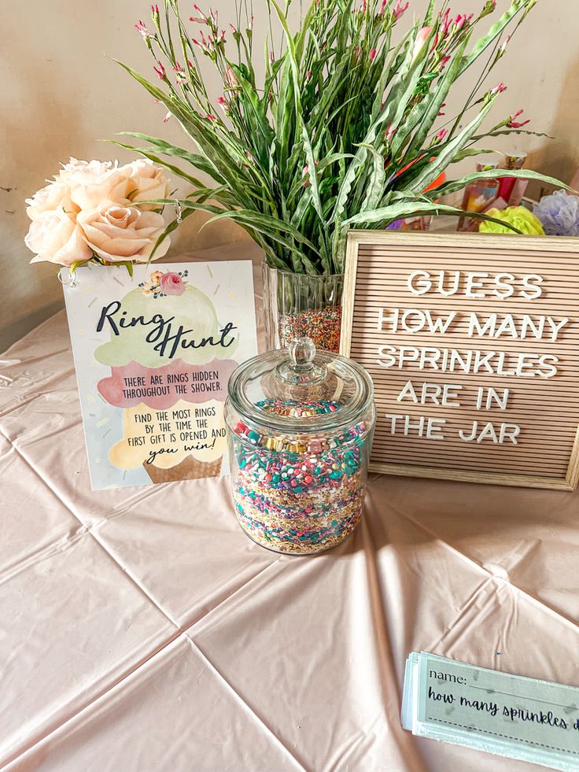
the glass jar at <299, 446> width, estimated (cm)	14
the ring hunt sign card at <157, 366> width, estimated (cm)	17
the glass vase at <302, 308> width, estimated (cm)	10
the glass jar lid at <300, 389> size along longest axis (cm)	14
the ring hunt sign card at <157, 366> real-world length (cm)	24
the glass jar at <299, 446> maximum length (cm)	21
the glass jar lid at <300, 389> / the glass jar at <299, 446> distance (cm)	7
